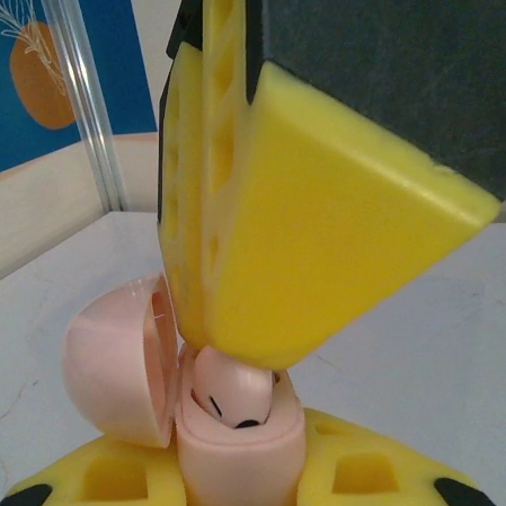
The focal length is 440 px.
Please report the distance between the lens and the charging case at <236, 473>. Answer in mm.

61 mm

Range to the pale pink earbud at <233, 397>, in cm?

6.3 cm

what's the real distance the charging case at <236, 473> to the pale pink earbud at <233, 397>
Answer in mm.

10 mm

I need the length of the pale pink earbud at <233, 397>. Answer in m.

0.012 m

